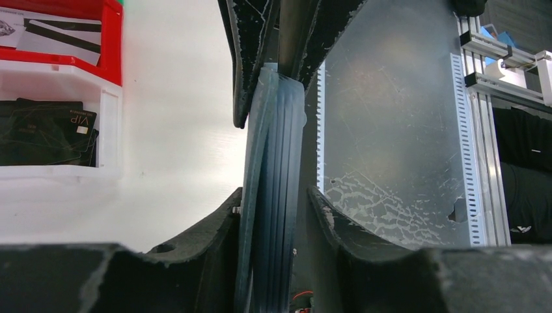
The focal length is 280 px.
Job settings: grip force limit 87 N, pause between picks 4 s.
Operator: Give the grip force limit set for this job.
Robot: 87 N
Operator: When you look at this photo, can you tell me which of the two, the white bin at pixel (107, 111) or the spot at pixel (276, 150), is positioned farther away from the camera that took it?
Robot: The white bin.
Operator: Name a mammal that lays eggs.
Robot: The echidna is a mammal that lays eggs.
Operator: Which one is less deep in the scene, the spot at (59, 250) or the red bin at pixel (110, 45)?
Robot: The spot at (59, 250).
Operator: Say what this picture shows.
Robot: Black gripper fingers are around a translucent bluish plastic item above a pale work surface, with bins on the left and a metal frame on the right.
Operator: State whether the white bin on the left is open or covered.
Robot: open
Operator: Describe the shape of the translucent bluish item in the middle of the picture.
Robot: long and narrow
